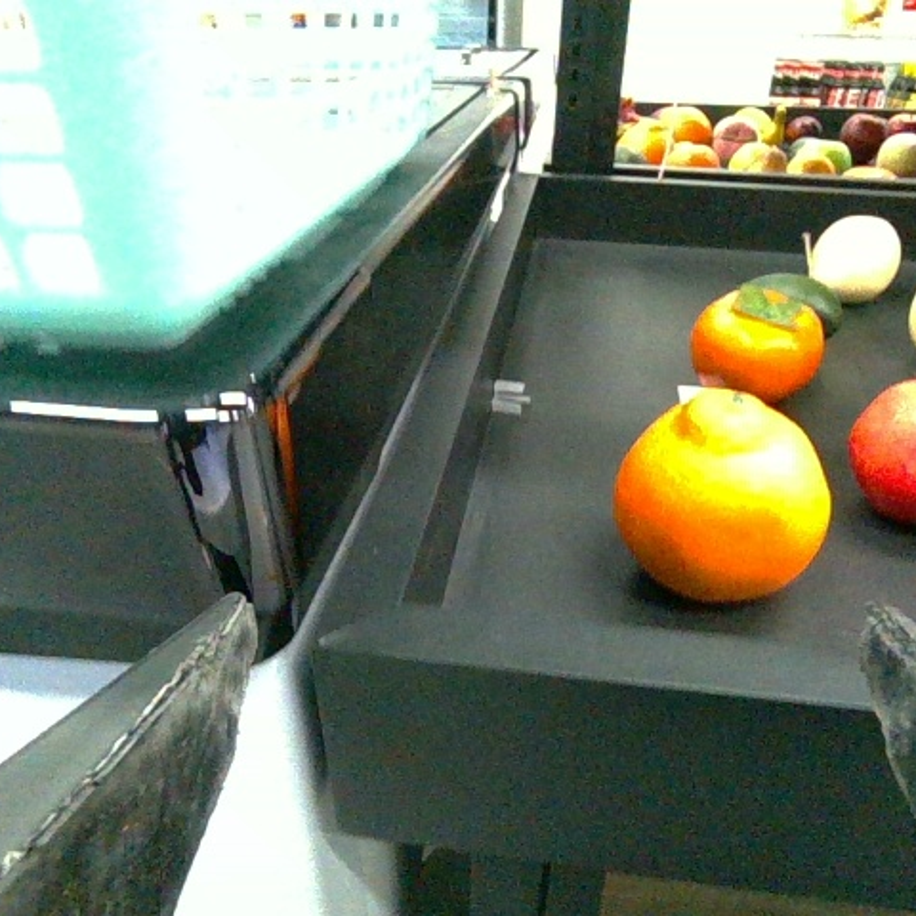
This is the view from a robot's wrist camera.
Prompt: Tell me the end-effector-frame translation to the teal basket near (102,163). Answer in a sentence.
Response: In the end effector's own frame, reaching the teal basket takes a move of 8.7 centimetres to the left, 4.6 centimetres up and 8.5 centimetres forward.

